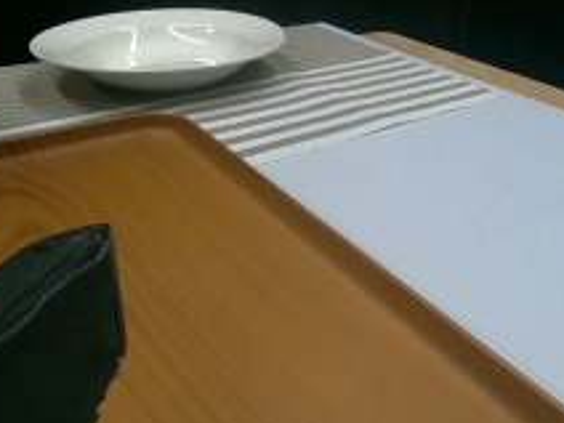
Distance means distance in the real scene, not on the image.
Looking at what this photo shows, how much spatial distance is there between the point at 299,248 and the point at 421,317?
0.260 ft

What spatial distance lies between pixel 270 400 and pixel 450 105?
0.337 metres

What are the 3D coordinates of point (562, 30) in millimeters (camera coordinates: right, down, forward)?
(588, -380, 1143)

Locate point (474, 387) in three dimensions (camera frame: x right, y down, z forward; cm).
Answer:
(7.1, 6.5, 20.7)

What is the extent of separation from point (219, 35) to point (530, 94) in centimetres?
30.4

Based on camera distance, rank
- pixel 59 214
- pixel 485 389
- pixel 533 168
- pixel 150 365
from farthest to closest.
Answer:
pixel 533 168 > pixel 59 214 > pixel 150 365 > pixel 485 389

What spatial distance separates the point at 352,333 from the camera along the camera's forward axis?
23.6 centimetres

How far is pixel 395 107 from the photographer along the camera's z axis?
1.528 feet

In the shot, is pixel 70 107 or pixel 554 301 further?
pixel 70 107

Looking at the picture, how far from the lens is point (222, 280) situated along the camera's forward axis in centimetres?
27.0

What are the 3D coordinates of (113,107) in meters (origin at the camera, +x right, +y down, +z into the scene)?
(-0.130, -0.081, 0.470)

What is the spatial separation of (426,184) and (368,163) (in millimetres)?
46

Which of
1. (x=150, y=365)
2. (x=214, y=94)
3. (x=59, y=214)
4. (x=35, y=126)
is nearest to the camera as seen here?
(x=150, y=365)

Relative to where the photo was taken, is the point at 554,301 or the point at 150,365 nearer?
the point at 150,365

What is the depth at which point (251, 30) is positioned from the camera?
57.3 centimetres

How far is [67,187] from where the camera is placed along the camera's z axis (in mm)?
351

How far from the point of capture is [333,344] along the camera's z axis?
9.08 inches

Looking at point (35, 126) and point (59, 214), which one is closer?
point (59, 214)

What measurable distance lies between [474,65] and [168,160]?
1.151ft

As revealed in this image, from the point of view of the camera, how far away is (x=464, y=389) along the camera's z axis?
0.207 meters

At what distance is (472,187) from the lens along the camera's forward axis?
349 mm

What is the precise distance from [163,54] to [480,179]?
1.122ft

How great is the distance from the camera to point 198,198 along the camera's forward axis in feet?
1.098
